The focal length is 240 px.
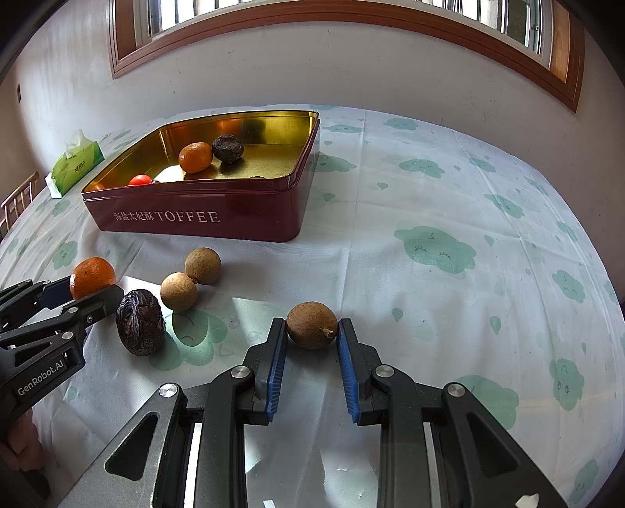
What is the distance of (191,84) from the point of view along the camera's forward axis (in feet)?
1.679

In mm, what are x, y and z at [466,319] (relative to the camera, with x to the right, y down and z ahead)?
(101, 35, 131)

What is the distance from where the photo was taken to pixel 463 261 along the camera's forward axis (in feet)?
0.532

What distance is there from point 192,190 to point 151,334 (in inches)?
3.81

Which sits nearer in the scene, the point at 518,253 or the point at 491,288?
the point at 491,288

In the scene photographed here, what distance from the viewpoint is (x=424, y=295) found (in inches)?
5.63

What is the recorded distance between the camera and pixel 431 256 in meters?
0.165

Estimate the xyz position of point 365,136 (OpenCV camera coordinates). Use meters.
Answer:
(0.079, -0.190, 0.315)

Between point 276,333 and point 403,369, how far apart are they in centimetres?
7.0

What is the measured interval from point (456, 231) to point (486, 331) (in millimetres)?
96

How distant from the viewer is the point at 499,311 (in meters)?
0.133

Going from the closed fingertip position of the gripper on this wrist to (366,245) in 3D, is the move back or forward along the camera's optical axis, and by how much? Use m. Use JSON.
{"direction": "forward", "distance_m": 0.041}

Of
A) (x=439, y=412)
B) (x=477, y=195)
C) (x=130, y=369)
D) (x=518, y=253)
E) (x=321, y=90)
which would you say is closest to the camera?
(x=439, y=412)

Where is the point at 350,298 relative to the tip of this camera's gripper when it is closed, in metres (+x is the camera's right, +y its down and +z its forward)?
(0.022, -0.017, 0.013)

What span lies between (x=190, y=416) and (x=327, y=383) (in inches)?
2.74

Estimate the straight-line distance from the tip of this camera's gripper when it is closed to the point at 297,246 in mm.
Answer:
65

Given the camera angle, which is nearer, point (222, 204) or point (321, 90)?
point (222, 204)

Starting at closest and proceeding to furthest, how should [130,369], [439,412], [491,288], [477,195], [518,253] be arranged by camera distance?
[439,412] → [130,369] → [491,288] → [518,253] → [477,195]

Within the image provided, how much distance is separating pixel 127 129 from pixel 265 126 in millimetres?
592

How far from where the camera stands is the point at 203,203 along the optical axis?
15.2 centimetres

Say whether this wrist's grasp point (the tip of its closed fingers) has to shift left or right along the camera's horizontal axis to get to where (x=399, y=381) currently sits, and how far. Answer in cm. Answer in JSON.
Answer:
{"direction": "right", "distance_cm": 2.9}

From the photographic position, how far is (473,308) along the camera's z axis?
0.445ft

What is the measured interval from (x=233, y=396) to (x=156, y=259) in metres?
0.144

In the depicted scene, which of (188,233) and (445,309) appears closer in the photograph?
(445,309)

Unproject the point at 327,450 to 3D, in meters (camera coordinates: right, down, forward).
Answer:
(0.007, 0.087, 0.088)

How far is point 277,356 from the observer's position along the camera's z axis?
9.0 centimetres

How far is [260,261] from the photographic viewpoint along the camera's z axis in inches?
6.34
